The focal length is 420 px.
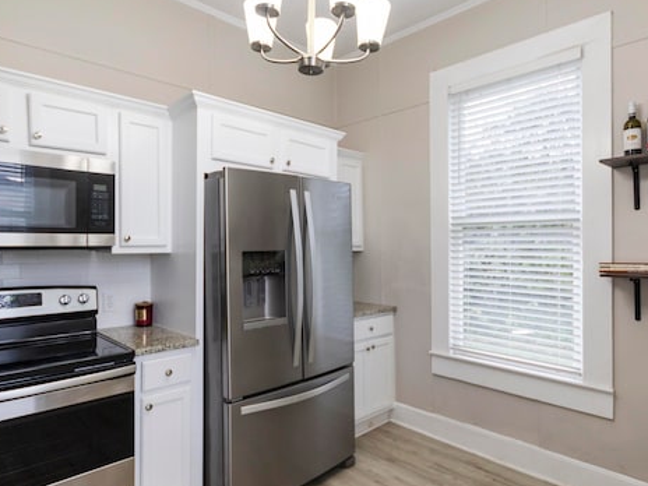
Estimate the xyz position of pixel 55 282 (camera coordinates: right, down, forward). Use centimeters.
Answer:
(-144, 22, 232)

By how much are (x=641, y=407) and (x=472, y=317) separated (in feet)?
3.41

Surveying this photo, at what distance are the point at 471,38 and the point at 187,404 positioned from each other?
291 cm

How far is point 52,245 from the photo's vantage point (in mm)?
1976

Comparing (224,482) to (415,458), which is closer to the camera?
(224,482)

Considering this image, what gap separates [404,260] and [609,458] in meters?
1.76

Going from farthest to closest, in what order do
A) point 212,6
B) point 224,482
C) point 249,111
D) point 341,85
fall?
point 341,85 → point 212,6 → point 249,111 → point 224,482

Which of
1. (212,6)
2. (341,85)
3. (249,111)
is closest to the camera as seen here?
(249,111)

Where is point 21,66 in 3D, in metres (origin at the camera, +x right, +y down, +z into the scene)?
(-1.59, -0.93, 2.32)

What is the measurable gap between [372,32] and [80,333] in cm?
201

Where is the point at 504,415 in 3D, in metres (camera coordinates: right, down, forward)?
(1.18, 1.13, 2.69)

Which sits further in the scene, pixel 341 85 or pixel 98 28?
pixel 341 85

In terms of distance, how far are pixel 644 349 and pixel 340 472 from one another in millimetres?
1865

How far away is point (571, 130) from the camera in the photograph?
2.44m

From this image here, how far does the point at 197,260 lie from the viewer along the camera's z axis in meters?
2.26

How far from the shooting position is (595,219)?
232 centimetres

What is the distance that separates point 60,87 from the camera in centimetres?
210

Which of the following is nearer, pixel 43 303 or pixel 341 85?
pixel 43 303

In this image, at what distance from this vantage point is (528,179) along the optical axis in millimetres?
2620

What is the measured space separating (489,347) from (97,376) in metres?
2.31

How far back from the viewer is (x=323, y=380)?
98.3 inches

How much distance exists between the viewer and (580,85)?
241cm

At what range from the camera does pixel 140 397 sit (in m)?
2.02
